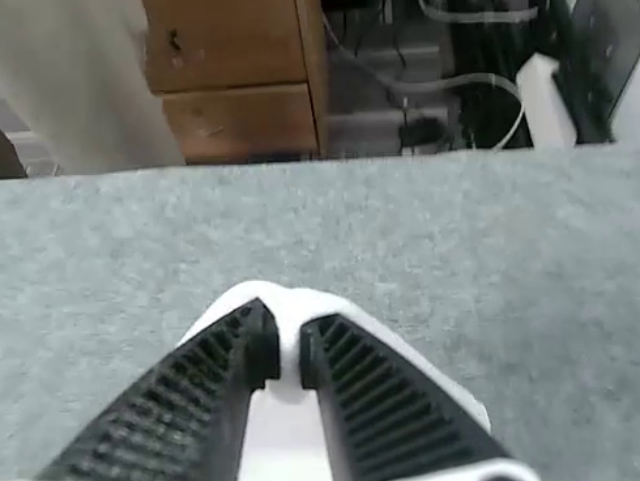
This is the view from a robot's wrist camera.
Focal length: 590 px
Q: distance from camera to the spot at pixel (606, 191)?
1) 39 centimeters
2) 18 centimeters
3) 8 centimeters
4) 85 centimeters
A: 1
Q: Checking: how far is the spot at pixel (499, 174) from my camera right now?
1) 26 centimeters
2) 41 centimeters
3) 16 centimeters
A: 2
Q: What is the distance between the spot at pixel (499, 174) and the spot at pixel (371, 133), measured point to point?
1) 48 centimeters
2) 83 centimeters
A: 2
